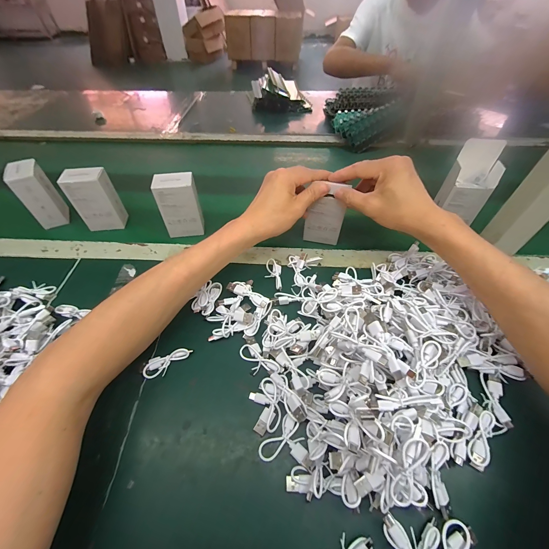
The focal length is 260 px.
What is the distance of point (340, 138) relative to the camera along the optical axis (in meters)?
0.714

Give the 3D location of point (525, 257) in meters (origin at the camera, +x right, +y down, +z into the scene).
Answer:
(0.425, -0.029, 0.445)

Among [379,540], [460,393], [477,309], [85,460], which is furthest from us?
[477,309]

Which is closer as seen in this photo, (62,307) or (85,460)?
(85,460)

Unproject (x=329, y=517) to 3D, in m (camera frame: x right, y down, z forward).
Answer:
(0.050, 0.223, 0.241)

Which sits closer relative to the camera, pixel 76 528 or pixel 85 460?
pixel 76 528

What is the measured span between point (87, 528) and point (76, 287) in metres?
0.305

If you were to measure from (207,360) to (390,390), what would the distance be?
213 mm

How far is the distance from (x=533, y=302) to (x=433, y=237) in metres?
0.112

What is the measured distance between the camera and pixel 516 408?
1.130 ft

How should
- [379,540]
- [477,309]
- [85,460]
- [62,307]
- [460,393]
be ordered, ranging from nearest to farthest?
[379,540]
[85,460]
[460,393]
[477,309]
[62,307]

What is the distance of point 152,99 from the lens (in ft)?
3.112

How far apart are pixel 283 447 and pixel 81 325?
0.236 metres

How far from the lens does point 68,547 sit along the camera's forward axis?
0.228 m

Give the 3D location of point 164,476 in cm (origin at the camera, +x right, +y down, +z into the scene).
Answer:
(-10.9, 20.1, 26.1)

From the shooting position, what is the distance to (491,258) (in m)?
0.275

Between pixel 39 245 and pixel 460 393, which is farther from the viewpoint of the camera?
pixel 39 245

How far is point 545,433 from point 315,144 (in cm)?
72.0

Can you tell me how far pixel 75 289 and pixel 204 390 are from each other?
0.274m

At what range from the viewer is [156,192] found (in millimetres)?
413

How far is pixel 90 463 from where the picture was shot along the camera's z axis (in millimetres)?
267

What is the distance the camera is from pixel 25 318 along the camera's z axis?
35.2cm

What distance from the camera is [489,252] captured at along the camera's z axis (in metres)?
0.279
